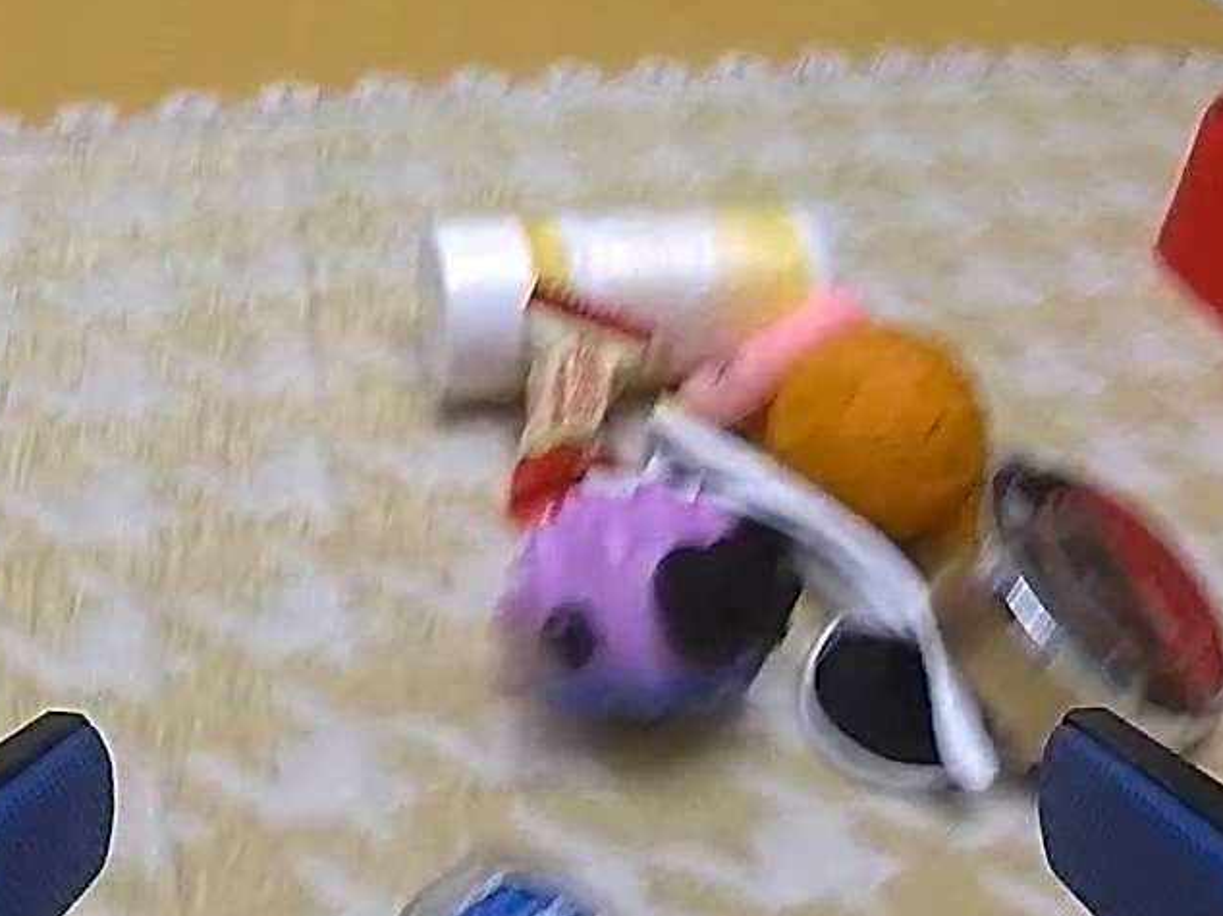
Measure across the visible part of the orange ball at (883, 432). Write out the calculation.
True span ≈ 4.6 cm
Opposite edges: (837, 501), (944, 343)
Apparent span = √((944 − 837)² + (501 − 343)²) = 191 px
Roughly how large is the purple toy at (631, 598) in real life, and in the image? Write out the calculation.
True span ≈ 5.3 cm
Opposite edges: (518, 557), (770, 648)
Apparent span = √((770 − 518)² + (648 − 557)²) = 268 px
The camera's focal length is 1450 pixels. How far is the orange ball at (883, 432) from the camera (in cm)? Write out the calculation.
Depth = focal length × true span / apparent span = 1450 × 4.6 / 191 = 34.9 cm
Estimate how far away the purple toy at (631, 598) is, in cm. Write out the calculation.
Depth = focal length × true span / apparent span = 1450 × 5.3 / 268 = 28.7 cm
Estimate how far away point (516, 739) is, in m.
0.298
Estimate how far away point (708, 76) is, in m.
0.549
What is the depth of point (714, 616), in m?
0.275
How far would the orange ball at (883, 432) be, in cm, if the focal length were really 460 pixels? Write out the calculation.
Depth = focal length × true span / apparent span = 460 × 4.6 / 191 = 11.1 cm
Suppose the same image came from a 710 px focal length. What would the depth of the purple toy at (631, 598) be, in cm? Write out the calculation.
Depth = focal length × true span / apparent span = 710 × 5.3 / 268 = 14.0 cm
